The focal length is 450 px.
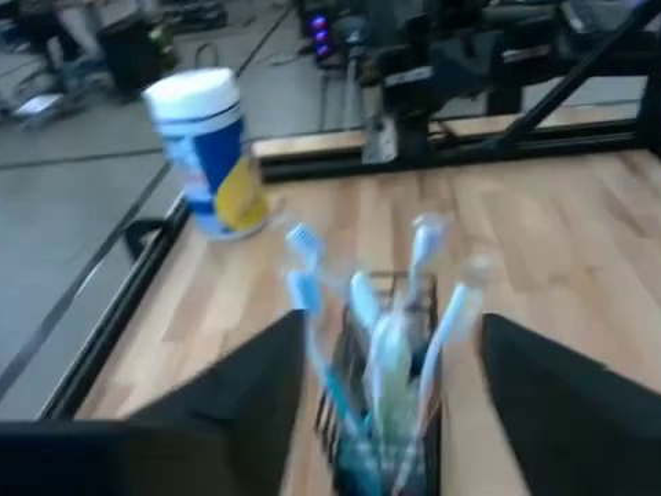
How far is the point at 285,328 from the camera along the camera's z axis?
9.5 centimetres

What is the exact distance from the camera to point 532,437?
79mm

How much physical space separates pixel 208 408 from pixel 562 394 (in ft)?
0.179

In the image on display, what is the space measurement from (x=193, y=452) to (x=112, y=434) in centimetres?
1.6

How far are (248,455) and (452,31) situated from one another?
456 millimetres

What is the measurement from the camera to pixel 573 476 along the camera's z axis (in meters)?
0.067

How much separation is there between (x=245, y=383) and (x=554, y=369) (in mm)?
51

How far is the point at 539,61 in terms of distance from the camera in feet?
1.424

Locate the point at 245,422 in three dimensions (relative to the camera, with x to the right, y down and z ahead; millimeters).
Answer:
(-12, 25, 65)

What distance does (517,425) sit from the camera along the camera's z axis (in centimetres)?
8.5

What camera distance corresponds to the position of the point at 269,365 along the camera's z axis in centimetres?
7.6

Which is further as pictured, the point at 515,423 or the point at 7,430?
the point at 515,423

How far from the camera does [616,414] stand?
0.058 meters

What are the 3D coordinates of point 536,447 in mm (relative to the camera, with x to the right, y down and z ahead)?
(37, 36, 78)

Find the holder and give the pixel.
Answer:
[383, 412]

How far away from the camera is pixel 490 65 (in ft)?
1.427

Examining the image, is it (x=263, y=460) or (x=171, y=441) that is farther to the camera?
(x=263, y=460)
